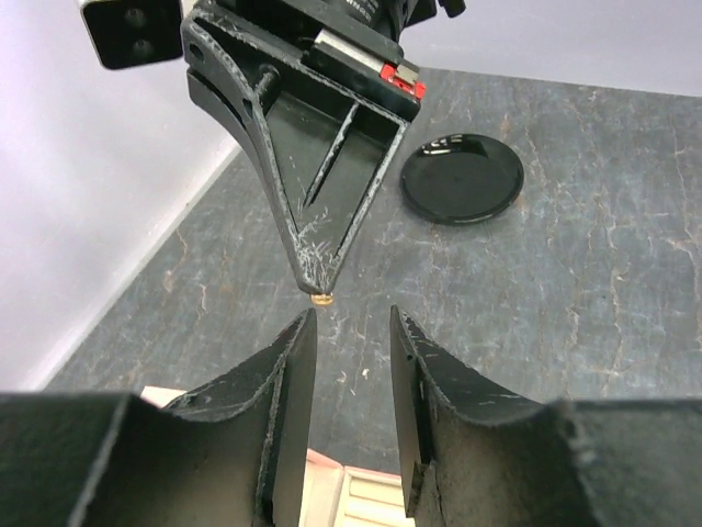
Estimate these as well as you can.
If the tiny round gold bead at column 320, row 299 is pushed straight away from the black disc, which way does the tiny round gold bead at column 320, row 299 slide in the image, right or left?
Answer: left
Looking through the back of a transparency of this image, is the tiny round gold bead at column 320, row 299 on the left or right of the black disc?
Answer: right
